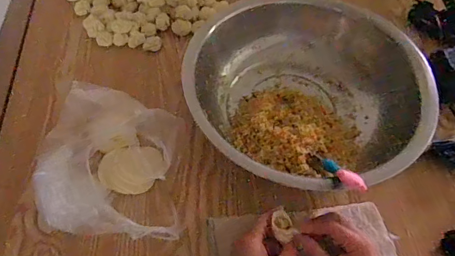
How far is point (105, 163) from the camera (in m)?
0.462
